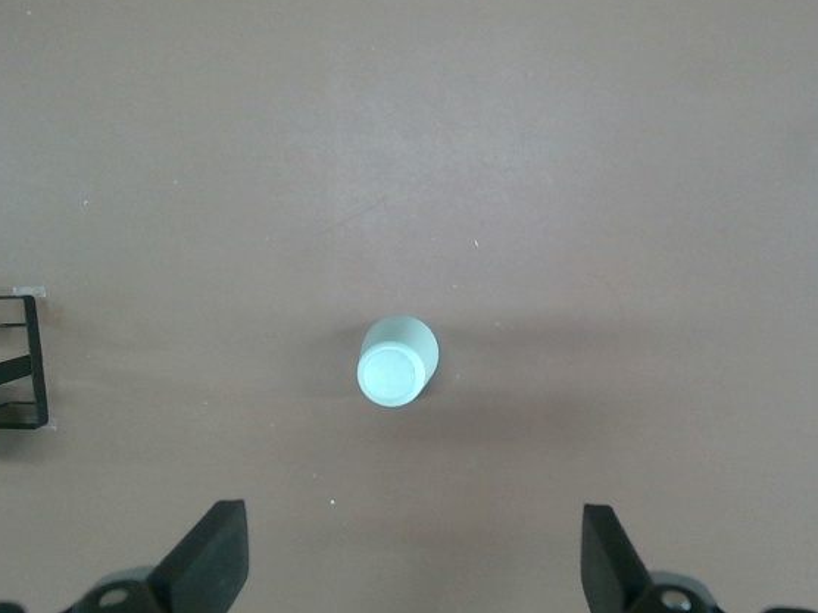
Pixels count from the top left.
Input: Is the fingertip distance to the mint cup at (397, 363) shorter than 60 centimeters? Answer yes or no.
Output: yes
